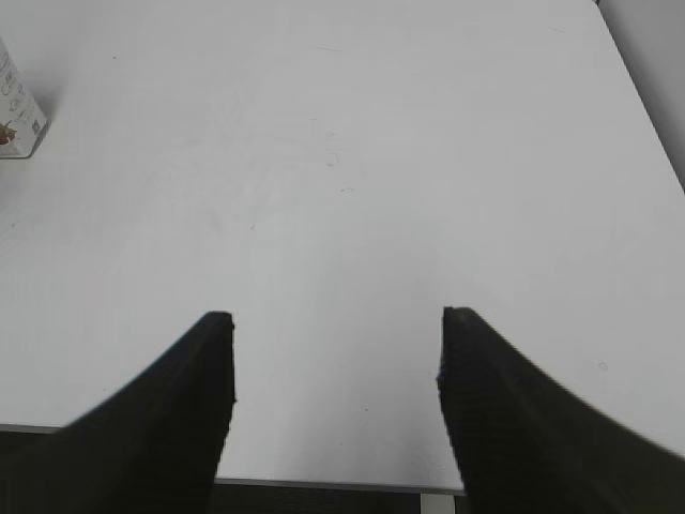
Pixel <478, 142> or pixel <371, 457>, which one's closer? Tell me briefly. Pixel <371, 457>.
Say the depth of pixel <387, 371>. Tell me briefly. Roughly 36.4 centimetres.
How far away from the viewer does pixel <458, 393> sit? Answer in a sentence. It's 10.7 centimetres away.
